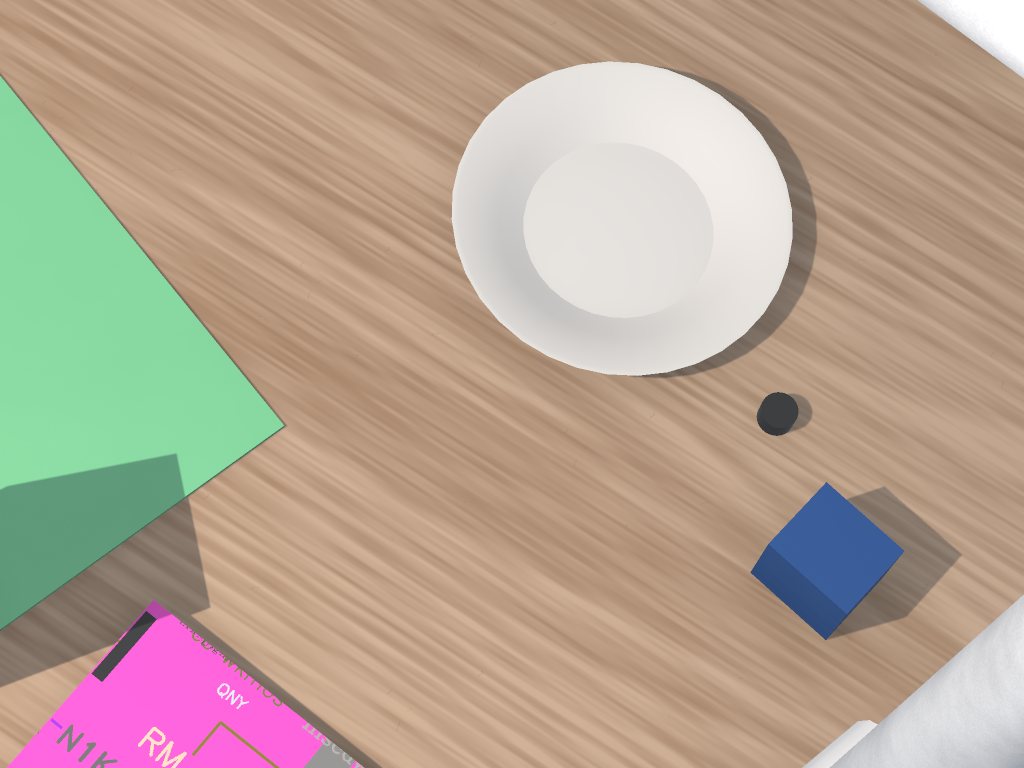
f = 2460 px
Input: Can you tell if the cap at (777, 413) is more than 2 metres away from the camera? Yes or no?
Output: No
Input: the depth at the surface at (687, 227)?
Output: It's roughly 1.256 metres from the lens.
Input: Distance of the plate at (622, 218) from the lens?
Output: Estimated at 1.255 metres.
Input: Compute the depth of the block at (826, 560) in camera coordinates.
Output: I'd estimate 1.153 metres.
